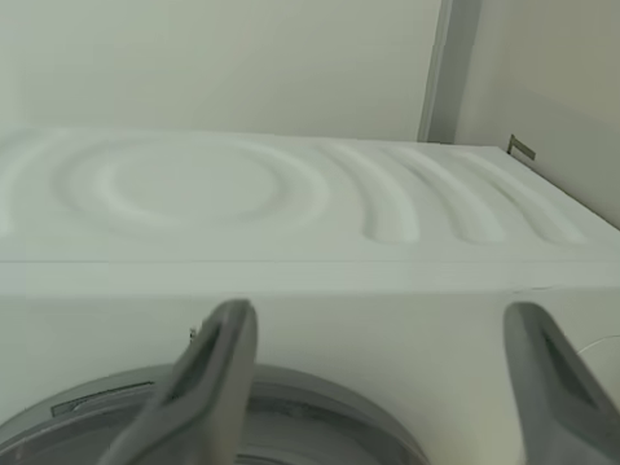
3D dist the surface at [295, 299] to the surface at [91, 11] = 63 centimetres.
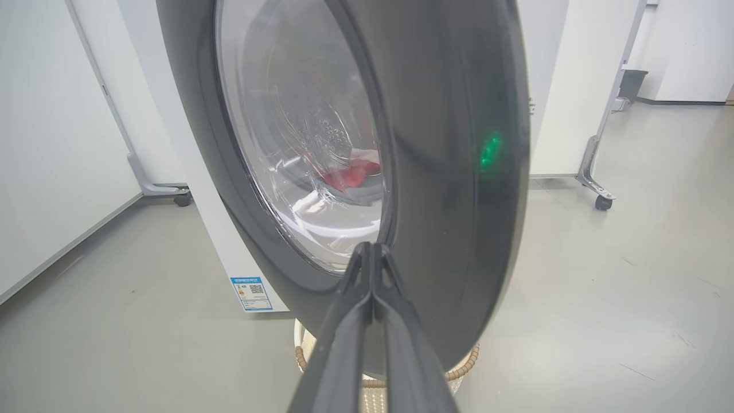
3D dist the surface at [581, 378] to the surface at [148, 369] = 86 centimetres.
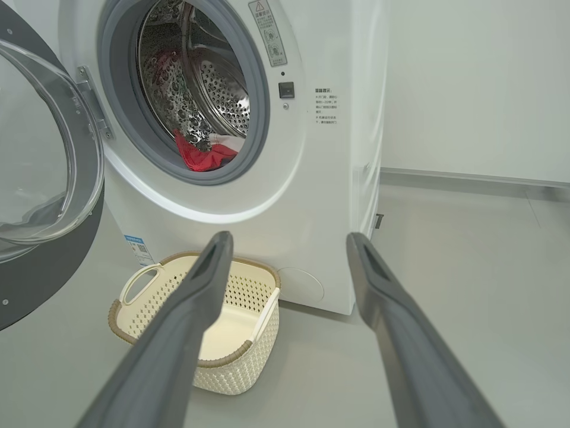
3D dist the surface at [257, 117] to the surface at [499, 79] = 72 centimetres.
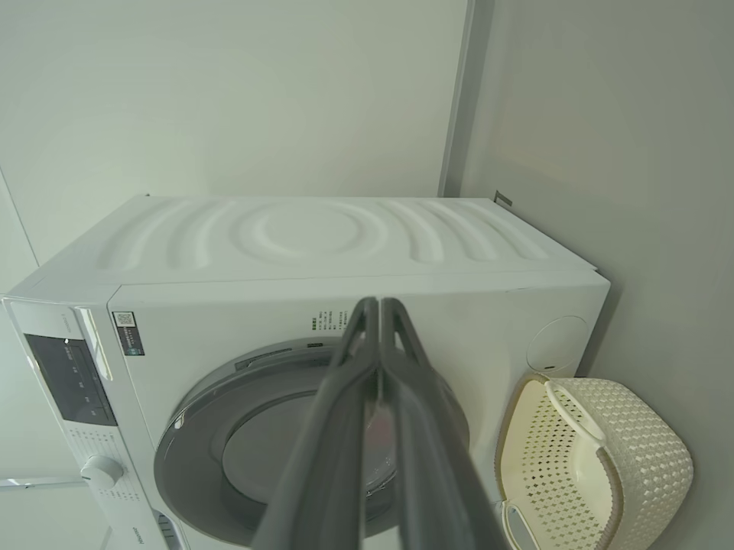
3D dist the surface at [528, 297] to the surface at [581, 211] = 23 centimetres.
